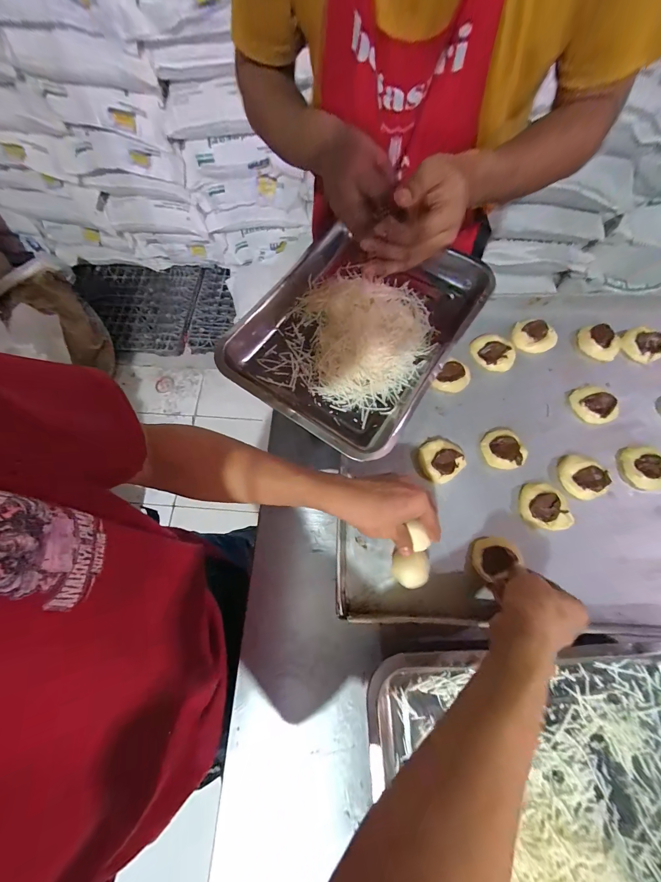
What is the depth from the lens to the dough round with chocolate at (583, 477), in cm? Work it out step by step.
Opposite edges: (557, 477), (610, 477)
Real size parallel to the image plane: about 6.8 cm
Apparent size = 610 - 557 = 53 px
Focal length: about 310 px
Distance = focal length * real size / apparent size = 310 * 6.8 / 53 = 39.8 cm
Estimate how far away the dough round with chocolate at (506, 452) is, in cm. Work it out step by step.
Opposite edges: (480, 449), (526, 449)
Real size parallel to the image plane: about 6.1 cm
Apparent size = 526 - 480 = 46 px
Distance = focal length * real size / apparent size = 310 * 6.1 / 46 = 41.1 cm
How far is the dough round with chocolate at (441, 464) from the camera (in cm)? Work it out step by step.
Opposite edges: (416, 461), (466, 461)
Real size parallel to the image plane: about 6.5 cm
Apparent size = 466 - 416 = 50 px
Distance = focal length * real size / apparent size = 310 * 6.5 / 50 = 40.3 cm
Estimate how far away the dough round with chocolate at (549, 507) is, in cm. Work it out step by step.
Opposite edges: (517, 507), (568, 507)
Real size parallel to the image plane: about 6.3 cm
Apparent size = 568 - 517 = 51 px
Distance = focal length * real size / apparent size = 310 * 6.3 / 51 = 38.3 cm
